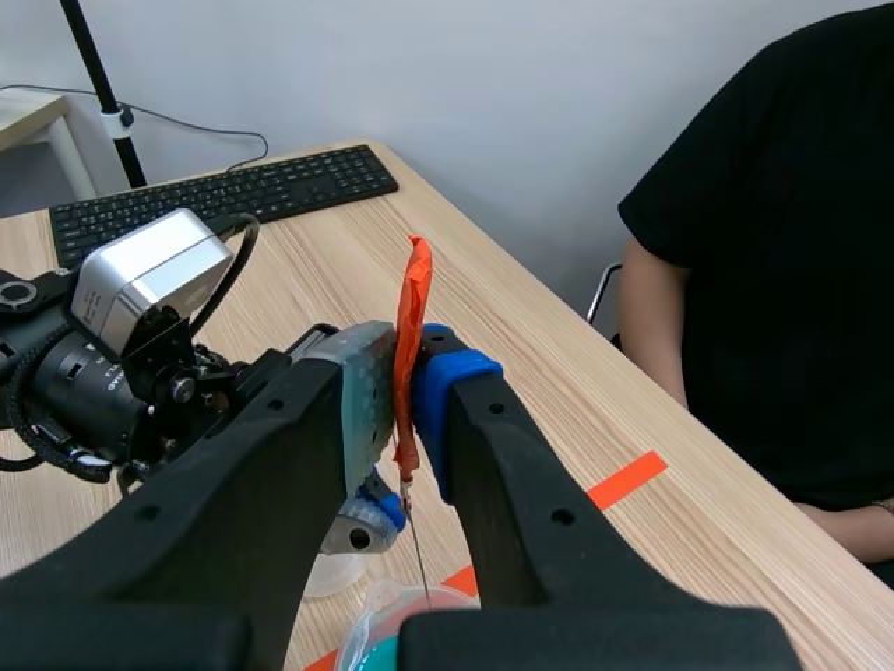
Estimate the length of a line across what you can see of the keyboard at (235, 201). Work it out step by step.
Actual size ≈ 41.2 cm
Endpoints: (54, 239), (385, 170)
Size in pixels = √((385 - 54)² + (239 - 170)²) = 338 px
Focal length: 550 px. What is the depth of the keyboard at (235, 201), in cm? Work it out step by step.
Distance = focal length × actual size / size in pixels = 550 × 41.2 / 338 = 67.0 cm
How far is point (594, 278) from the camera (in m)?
1.013
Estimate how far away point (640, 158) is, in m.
0.845
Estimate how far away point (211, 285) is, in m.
0.212
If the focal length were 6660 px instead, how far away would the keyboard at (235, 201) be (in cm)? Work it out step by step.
Distance = focal length × actual size / size in pixels = 6660 × 41.2 / 338 = 811.8 cm
